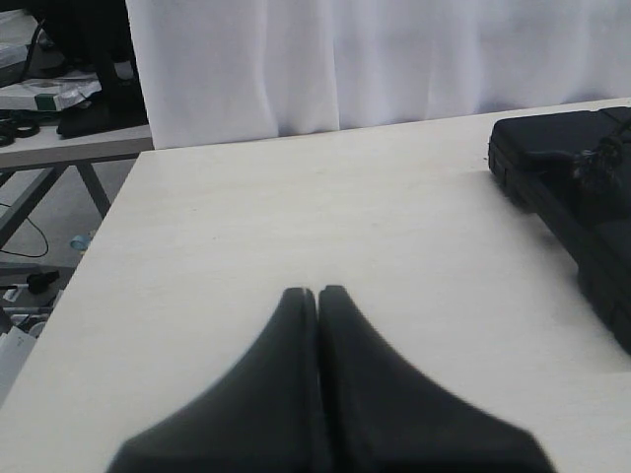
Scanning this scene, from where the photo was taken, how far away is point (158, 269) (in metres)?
0.447

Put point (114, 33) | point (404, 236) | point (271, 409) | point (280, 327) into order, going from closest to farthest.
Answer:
point (271, 409) → point (280, 327) → point (404, 236) → point (114, 33)

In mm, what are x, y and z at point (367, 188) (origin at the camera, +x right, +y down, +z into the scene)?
(59, -28, 535)

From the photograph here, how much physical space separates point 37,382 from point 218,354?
12.7 centimetres

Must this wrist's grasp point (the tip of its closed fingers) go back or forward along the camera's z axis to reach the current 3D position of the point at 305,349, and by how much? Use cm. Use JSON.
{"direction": "back", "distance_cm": 3.4}

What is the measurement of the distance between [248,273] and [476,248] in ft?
0.664

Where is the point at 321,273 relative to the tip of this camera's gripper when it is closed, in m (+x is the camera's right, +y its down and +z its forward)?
(0.005, 0.020, 0.301)

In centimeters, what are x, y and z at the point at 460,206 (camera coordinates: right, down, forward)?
(14.7, -0.8, 48.7)

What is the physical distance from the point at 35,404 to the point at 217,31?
453mm

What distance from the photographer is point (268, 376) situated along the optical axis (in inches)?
2.98

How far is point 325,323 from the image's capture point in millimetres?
97

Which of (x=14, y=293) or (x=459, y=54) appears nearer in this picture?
(x=459, y=54)

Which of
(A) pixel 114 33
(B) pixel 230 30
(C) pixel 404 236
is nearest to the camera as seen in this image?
(C) pixel 404 236

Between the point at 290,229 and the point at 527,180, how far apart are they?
230 millimetres

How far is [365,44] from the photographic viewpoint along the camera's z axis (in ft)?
2.074

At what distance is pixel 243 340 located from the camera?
1.192ft

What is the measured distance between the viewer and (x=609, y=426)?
0.281m

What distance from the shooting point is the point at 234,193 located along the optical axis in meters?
0.556

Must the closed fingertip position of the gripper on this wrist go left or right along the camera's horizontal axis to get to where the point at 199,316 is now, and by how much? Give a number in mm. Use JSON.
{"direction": "left", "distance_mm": 93}

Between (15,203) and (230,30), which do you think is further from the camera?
(15,203)

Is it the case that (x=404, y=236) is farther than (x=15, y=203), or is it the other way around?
(x=15, y=203)

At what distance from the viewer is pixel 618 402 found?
0.293 metres

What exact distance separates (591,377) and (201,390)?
25.1cm

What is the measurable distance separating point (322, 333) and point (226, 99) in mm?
594

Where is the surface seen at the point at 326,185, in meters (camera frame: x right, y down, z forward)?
(0.015, -0.033, 0.551)

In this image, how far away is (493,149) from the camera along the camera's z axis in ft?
1.723

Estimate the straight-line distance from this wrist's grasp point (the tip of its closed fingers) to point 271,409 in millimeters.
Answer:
56
